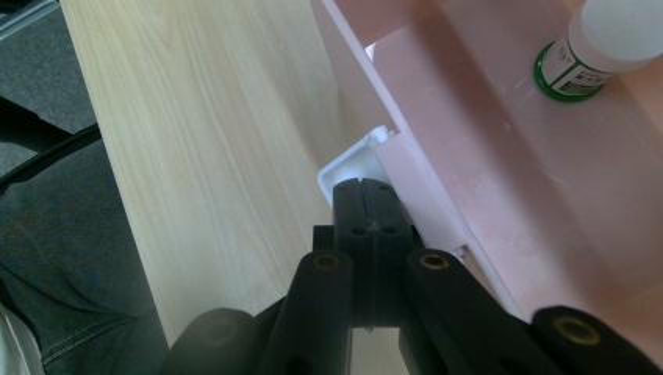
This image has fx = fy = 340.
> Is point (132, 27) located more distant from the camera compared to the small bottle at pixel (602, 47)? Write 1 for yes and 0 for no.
1
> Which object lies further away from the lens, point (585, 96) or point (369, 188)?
point (585, 96)
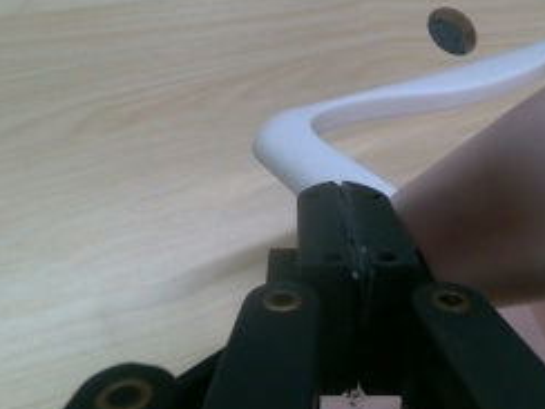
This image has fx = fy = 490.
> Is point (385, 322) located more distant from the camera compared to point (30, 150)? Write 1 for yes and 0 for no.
0
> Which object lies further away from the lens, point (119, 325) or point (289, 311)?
point (119, 325)
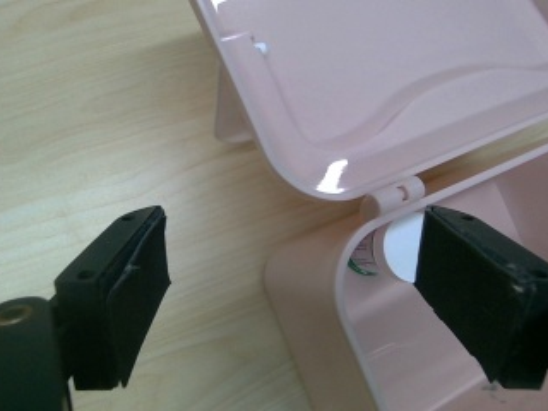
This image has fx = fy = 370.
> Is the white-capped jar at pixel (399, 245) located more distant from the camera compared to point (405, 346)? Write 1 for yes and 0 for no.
0
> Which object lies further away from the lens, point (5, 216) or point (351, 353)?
point (5, 216)
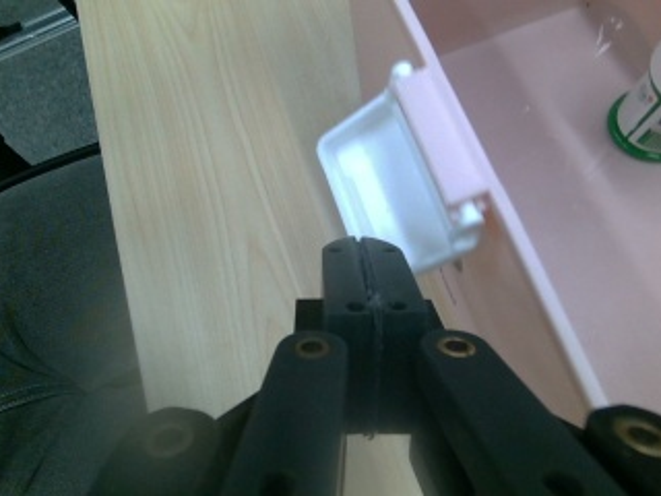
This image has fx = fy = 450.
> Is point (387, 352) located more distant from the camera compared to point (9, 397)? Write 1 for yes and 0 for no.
0
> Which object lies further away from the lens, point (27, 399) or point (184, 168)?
point (27, 399)
